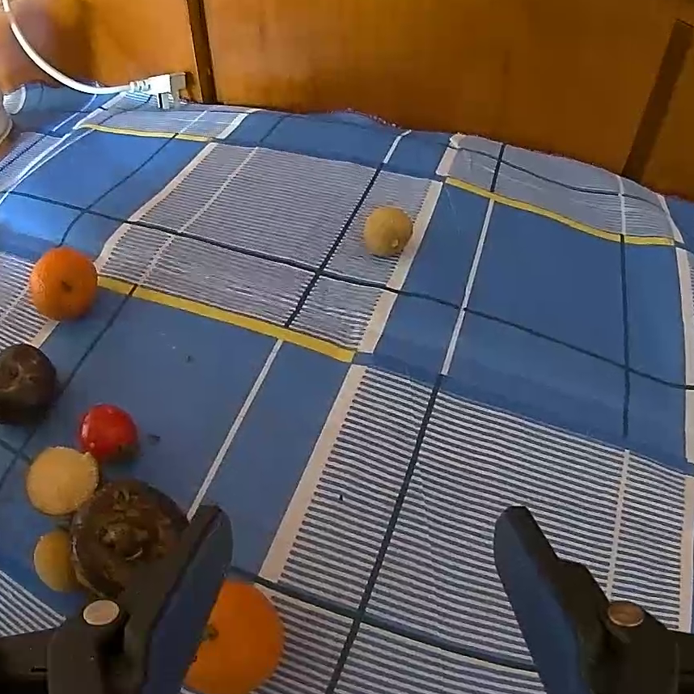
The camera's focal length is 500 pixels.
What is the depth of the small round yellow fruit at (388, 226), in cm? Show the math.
Real span ≈ 2.8 cm
Opposite edges: (388, 205), (388, 256)
Apparent span = 256 - 205 = 51 px
Distance = focal length · real span / apparent span = 500 · 2.8 / 51 = 27.5 cm
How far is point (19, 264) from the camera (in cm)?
26.2
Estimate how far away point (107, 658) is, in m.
0.06
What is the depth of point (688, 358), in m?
0.23
